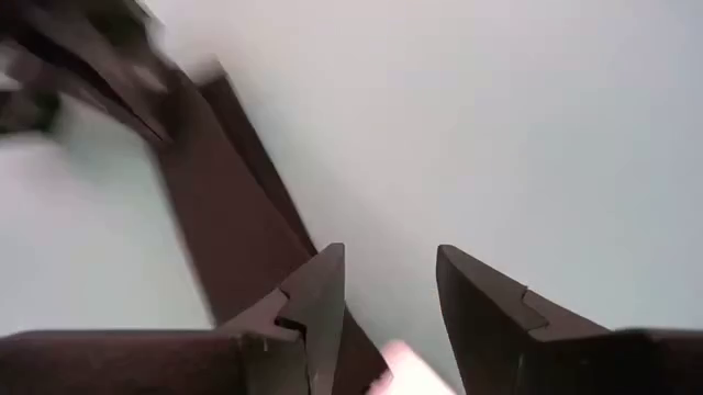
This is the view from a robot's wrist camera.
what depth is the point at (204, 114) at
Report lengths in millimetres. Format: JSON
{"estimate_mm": 233}
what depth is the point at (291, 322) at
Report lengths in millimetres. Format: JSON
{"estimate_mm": 60}
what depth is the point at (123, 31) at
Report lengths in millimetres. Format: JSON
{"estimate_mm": 211}
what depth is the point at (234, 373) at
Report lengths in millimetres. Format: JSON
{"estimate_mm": 34}
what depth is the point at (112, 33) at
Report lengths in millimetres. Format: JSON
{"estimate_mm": 206}
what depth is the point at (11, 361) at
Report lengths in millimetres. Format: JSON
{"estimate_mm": 33}
